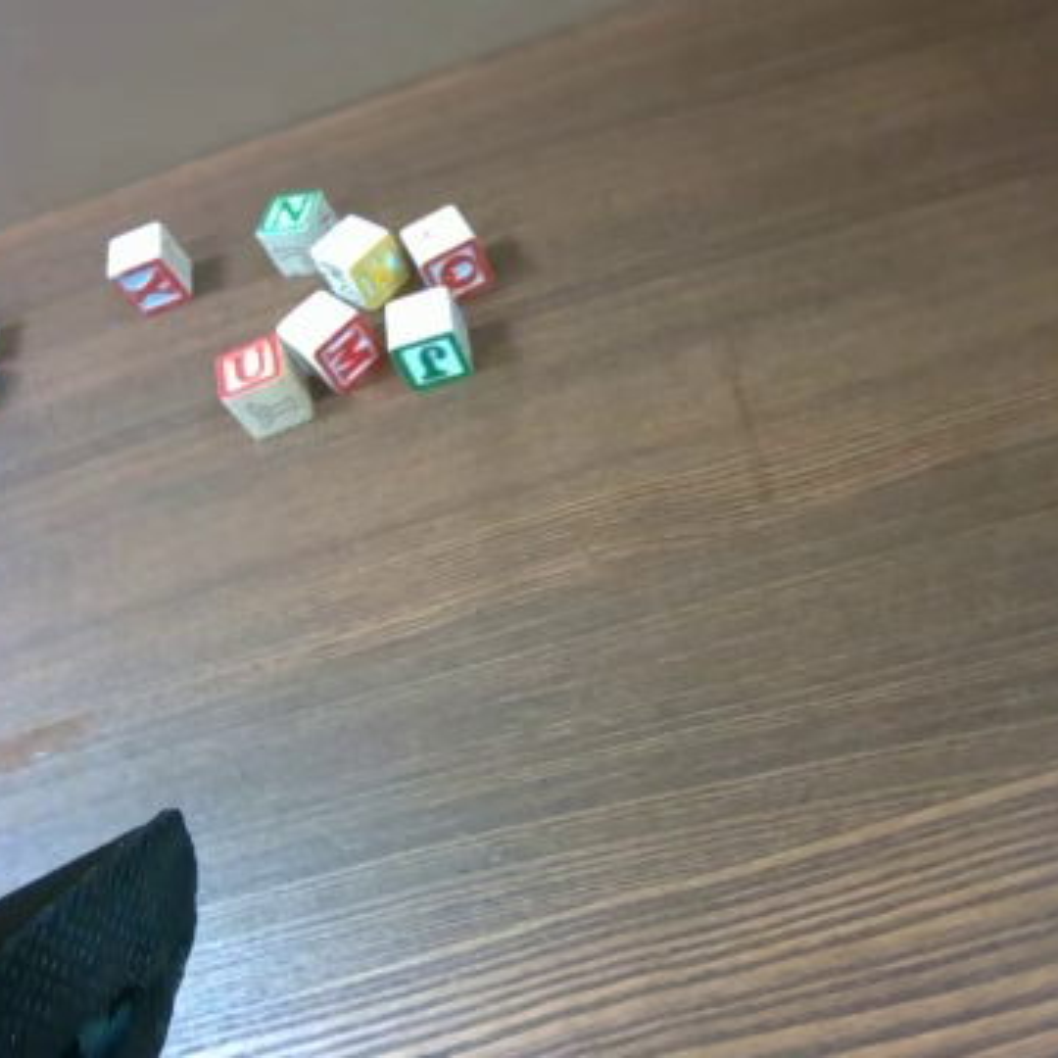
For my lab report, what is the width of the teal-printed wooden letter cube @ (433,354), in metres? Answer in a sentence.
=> For the teal-printed wooden letter cube @ (433,354), the width is 0.034m.
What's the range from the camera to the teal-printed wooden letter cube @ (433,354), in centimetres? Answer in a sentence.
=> The camera sees the teal-printed wooden letter cube @ (433,354) at a depth of 42.5cm.
